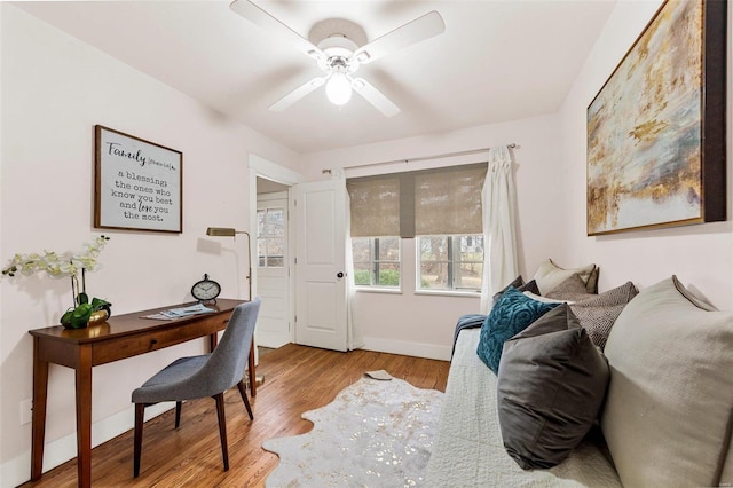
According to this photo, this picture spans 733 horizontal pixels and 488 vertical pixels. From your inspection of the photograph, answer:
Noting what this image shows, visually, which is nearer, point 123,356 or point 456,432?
point 456,432

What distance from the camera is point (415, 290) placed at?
3.35 metres

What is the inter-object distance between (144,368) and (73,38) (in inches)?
85.2

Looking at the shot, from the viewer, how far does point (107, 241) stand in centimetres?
188

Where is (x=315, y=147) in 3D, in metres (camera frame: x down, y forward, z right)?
(-1.22, 3.68, -0.64)

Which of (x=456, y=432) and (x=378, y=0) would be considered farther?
(x=378, y=0)

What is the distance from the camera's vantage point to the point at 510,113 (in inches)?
110

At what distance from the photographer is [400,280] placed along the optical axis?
3432 mm

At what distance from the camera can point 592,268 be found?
6.01 feet

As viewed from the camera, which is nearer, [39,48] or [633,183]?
[633,183]

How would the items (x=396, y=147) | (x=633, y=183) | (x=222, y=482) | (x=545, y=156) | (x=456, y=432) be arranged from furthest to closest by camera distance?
(x=396, y=147) > (x=545, y=156) > (x=222, y=482) > (x=633, y=183) > (x=456, y=432)

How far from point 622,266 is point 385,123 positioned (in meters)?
2.30

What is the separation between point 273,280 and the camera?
404 cm

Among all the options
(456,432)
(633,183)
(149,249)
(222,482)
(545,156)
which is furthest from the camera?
(545,156)

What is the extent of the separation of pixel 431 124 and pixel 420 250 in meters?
1.37

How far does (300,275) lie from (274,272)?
51 cm

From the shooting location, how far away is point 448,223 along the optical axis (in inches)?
125

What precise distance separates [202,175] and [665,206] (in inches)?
117

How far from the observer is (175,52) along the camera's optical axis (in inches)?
73.9

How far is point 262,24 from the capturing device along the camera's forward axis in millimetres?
1392

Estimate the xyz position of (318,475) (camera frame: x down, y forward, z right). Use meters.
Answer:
(1.21, 1.53, -0.25)

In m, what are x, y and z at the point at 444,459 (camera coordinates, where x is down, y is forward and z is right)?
(0.66, 0.89, 0.24)

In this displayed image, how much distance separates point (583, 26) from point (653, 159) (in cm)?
108
